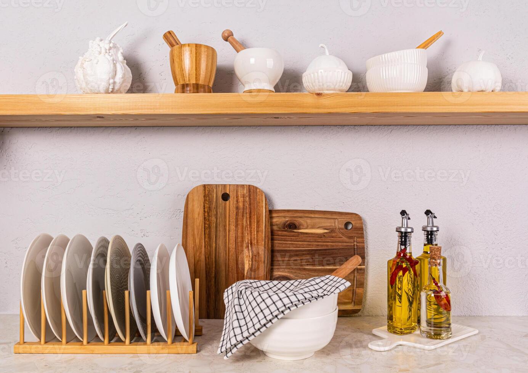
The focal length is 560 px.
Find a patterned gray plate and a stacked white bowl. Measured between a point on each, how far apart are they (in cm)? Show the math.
Patterned gray plate: pixel (119, 284), depth ≈ 122.1 cm
Stacked white bowl: pixel (300, 330), depth ≈ 108.7 cm
Gap across the image ≈ 39.3 cm
Depth gap = 122.1 - 108.7 = 13.4 cm
Distance = √(gap across the image² + depth gap²) = √(39.3² + 13.4²) = 41.5 cm
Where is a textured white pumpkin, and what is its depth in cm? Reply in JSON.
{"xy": [103, 67], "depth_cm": 125.0}
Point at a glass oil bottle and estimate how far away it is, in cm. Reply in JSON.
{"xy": [403, 283], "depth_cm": 125.1}
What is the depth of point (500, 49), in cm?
139.7
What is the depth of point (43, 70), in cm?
141.1
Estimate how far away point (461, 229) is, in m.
1.403
